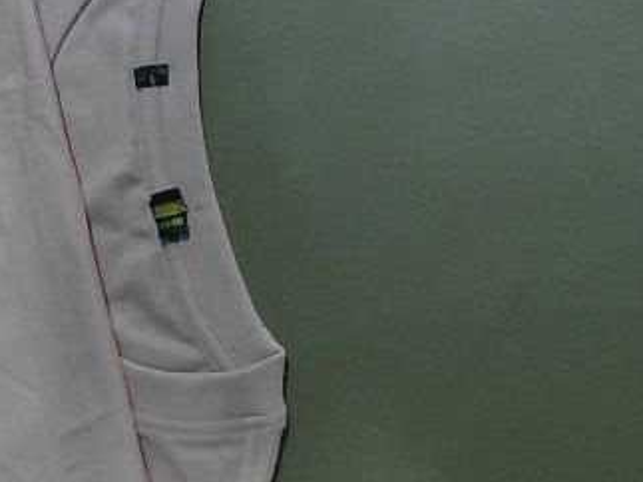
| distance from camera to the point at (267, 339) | 30.3 centimetres |
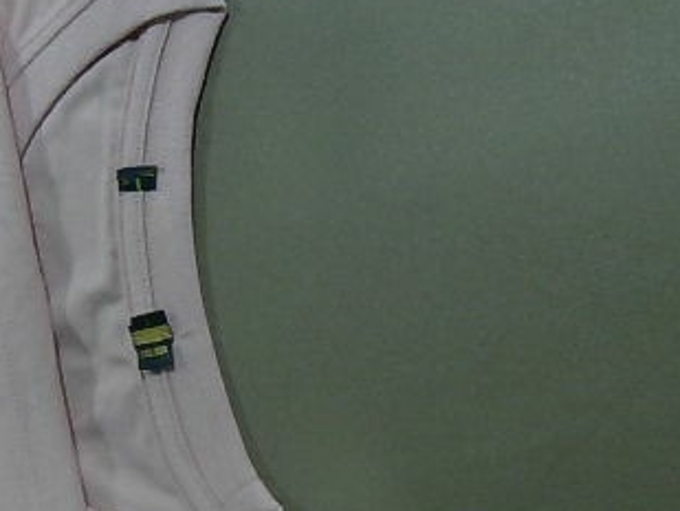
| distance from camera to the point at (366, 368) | 28.7 centimetres |
